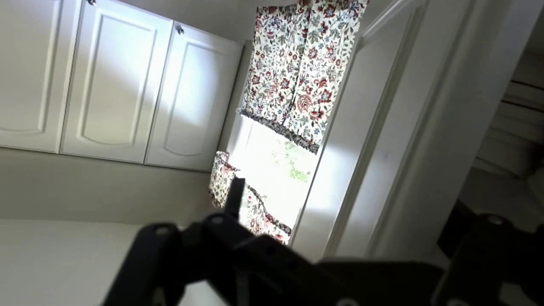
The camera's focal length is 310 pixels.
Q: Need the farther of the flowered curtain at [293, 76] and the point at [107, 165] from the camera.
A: the point at [107, 165]
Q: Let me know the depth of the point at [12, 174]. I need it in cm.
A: ~142.6 cm
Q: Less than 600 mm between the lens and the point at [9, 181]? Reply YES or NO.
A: NO
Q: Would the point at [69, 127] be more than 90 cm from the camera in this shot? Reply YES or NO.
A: YES
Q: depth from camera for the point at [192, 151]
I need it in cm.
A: ~177.4 cm
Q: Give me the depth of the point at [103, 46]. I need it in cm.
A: ~145.9 cm
